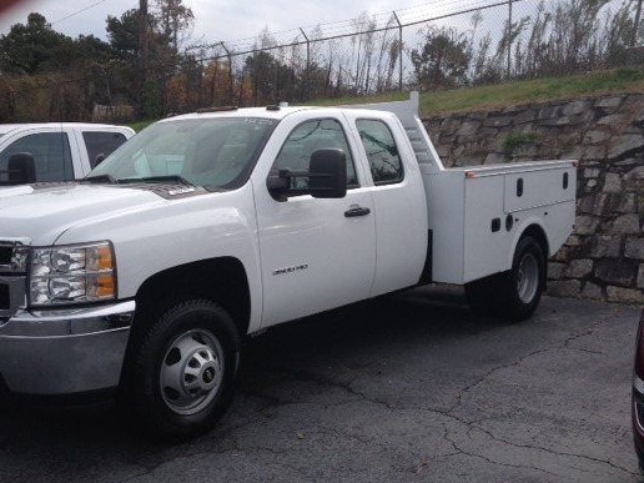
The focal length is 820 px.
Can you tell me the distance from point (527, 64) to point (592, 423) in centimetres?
1157

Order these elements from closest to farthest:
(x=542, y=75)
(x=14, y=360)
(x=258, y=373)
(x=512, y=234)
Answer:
(x=14, y=360) → (x=258, y=373) → (x=512, y=234) → (x=542, y=75)

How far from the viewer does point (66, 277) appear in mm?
4114

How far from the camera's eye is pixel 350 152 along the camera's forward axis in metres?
6.12

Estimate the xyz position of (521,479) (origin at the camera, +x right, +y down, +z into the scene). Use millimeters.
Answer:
(1008, 1208, 4167)

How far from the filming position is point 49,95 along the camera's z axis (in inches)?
86.8

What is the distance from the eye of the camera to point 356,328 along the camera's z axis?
742cm

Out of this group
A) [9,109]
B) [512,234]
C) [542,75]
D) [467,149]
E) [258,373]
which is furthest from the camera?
[542,75]

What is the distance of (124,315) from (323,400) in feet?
5.79

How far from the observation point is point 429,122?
1374 centimetres

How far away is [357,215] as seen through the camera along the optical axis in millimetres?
5836

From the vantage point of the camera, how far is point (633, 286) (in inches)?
352

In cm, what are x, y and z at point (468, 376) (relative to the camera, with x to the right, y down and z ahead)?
(106, 98, 596)

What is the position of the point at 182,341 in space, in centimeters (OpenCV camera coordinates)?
(-78, 56, 457)

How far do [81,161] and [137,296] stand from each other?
16.1 feet

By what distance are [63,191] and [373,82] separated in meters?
14.4

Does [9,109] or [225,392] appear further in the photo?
[225,392]

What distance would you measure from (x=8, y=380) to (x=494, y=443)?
2.65m

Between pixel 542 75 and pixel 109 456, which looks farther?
pixel 542 75

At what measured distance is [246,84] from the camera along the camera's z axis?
20665 mm

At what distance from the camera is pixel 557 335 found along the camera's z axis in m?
7.24

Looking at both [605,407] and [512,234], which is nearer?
[605,407]

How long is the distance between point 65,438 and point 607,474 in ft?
9.81
